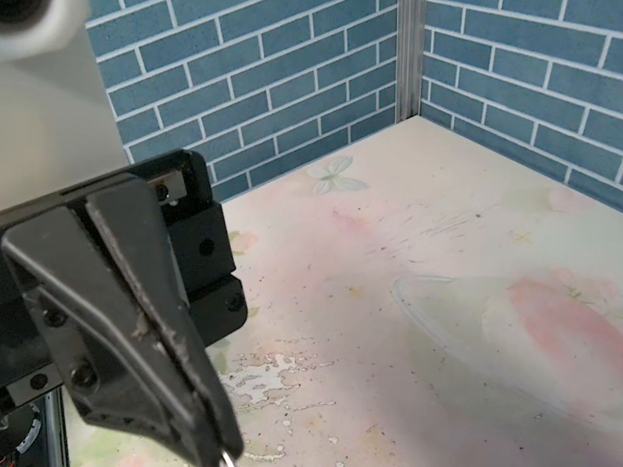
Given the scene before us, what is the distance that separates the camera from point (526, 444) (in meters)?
0.412

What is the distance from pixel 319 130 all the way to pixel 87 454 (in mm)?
639

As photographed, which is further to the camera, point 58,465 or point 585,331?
point 585,331

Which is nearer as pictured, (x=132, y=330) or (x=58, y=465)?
(x=132, y=330)

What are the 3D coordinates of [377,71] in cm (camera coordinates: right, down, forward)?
(11.0, -27.3, 85.8)

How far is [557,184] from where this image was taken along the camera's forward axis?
2.227 ft

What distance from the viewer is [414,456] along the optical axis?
0.406 m

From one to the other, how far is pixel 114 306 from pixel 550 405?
1.475 ft

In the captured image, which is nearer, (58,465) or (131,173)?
(131,173)

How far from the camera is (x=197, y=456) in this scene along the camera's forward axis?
79 mm

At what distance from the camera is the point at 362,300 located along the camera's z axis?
0.549m

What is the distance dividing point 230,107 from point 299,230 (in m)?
0.235

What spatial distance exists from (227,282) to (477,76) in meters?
0.717

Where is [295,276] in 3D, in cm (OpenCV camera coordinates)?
(-2.6, 5.6, 59.0)

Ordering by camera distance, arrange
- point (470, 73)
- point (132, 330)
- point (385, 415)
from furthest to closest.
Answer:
point (470, 73)
point (385, 415)
point (132, 330)

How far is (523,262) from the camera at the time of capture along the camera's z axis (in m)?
0.574

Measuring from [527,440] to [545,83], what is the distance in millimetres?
463

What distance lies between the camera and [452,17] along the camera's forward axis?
0.772 metres

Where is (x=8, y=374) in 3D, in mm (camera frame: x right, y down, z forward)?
(-89, 39, 112)

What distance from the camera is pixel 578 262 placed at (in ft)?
1.865

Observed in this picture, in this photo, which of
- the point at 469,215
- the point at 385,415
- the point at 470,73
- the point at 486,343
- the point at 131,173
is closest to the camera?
the point at 131,173

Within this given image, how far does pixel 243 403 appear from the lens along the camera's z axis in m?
0.453

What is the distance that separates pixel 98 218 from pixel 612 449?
456 mm
